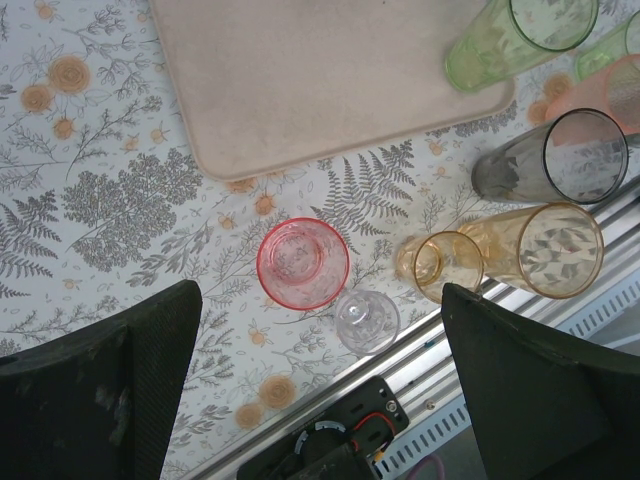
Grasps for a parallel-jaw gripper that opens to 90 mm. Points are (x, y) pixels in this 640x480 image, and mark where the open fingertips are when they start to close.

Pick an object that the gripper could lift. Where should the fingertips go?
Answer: [[247, 260], [275, 265]]

